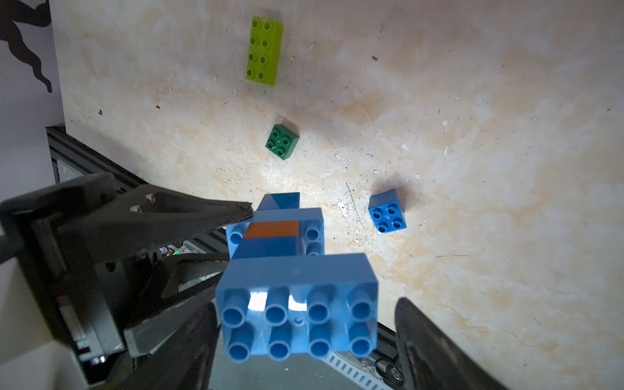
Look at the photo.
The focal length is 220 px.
is the camera less than 16 cm away from the spot at (171, 48)
(yes/no) no
How far off is the spot at (173, 90) from whoever took this picture? (Unit: centimetres) Just the number. 34.2
What's the camera's distance to the spot at (437, 88)? (Unit: centimetres) Just the number. 22.4
If I drew a straight line from the spot at (201, 297) to the spot at (513, 99), how long would it be? (Unit: centimetres) Just the number. 30.5
The spot at (201, 297) — depth? (Unit: centimetres) Just the number. 13.5
How do the spot at (224, 137) and the spot at (479, 201) compare, which is closer to the camera? spot at (479, 201)
